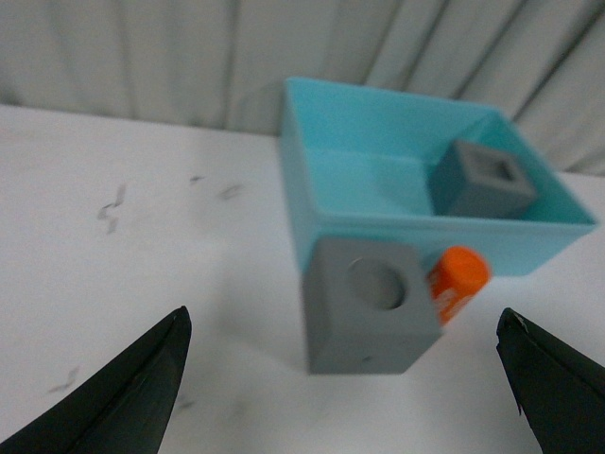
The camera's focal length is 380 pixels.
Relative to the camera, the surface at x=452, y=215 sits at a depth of 46.8 cm.
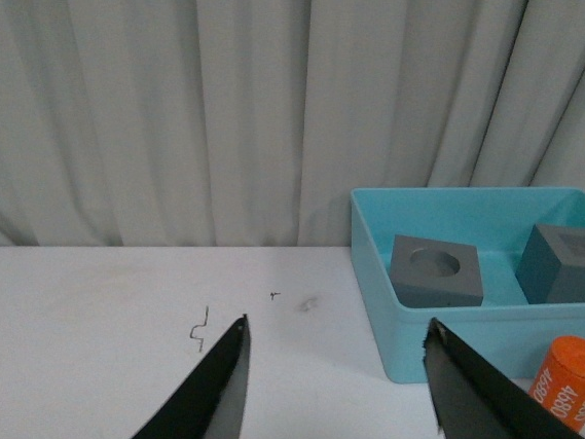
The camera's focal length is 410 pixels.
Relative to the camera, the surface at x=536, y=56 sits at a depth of 45.5 cm.
